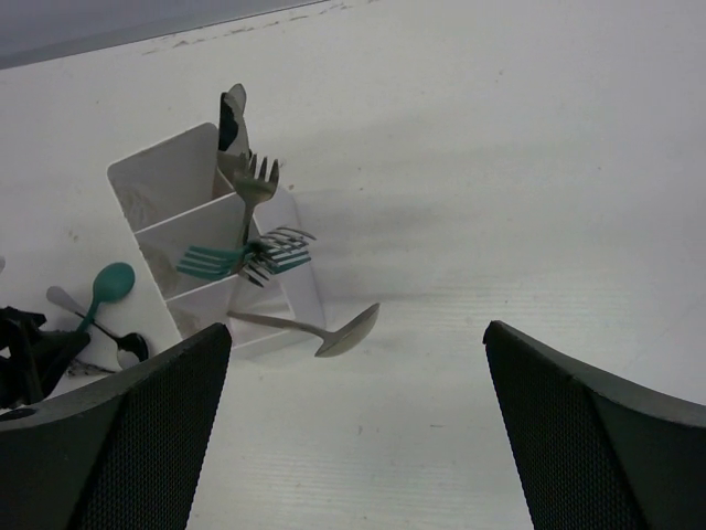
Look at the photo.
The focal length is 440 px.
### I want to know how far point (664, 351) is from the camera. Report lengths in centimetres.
32.1

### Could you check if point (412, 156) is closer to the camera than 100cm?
yes

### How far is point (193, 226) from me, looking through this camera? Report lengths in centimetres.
32.8

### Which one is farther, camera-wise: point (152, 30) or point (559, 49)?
point (152, 30)

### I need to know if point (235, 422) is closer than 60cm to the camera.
yes

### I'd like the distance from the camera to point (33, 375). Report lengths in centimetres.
36.9

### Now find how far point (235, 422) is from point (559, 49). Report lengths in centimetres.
44.7

